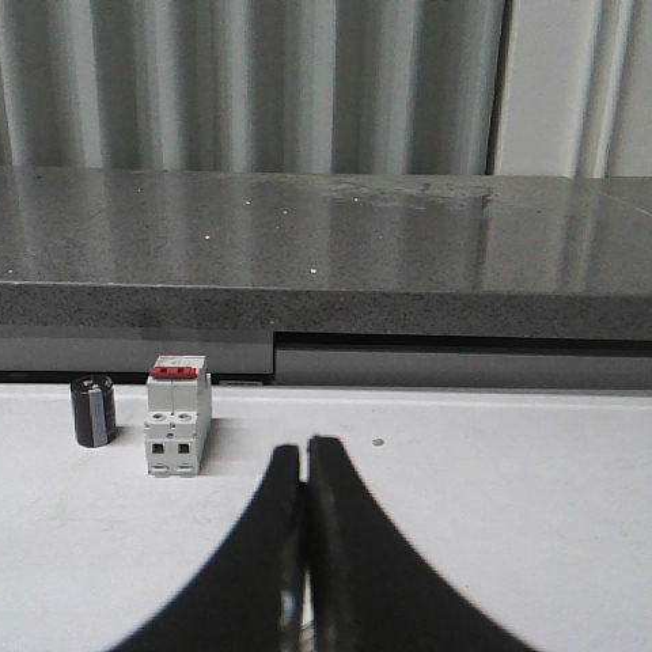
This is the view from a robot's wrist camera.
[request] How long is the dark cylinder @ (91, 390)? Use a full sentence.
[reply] The estimated length of the dark cylinder @ (91, 390) is 5.1 centimetres.
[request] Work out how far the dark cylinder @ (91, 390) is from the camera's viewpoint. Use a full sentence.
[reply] Along the camera's viewing axis, the dark cylinder @ (91, 390) is 47.5 centimetres out.
